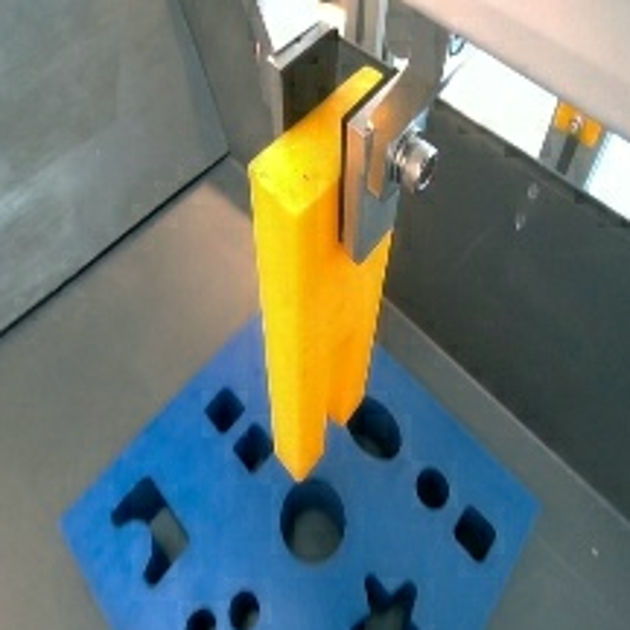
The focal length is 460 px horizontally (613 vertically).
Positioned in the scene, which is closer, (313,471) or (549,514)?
(313,471)

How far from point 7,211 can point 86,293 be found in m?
0.089

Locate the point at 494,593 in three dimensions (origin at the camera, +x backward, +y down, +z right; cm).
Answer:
(-28.1, 12.8, 11.0)

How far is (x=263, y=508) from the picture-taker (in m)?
0.304

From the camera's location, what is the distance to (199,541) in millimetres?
294

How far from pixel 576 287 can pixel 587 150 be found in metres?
0.080

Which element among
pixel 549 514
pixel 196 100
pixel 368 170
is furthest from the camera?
pixel 196 100

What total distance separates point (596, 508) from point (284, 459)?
0.871ft

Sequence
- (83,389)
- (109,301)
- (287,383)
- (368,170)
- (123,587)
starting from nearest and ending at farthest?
1. (368,170)
2. (287,383)
3. (123,587)
4. (83,389)
5. (109,301)

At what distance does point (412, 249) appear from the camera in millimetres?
408

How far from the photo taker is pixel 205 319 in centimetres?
43.4

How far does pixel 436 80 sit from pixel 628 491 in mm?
347

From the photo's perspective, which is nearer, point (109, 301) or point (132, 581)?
point (132, 581)

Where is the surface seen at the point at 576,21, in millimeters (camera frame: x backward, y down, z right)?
(-61, -30, 36)

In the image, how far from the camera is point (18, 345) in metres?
0.419

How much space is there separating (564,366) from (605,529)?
0.098 metres

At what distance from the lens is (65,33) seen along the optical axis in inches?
17.68

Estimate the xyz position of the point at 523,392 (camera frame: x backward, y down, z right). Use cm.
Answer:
(-37.8, 4.8, 17.2)

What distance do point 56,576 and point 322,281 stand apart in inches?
11.81

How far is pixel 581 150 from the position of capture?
0.339 metres

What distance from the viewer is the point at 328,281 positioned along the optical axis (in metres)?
0.158

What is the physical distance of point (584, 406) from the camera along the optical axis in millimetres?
346

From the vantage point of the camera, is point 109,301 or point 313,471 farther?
point 109,301
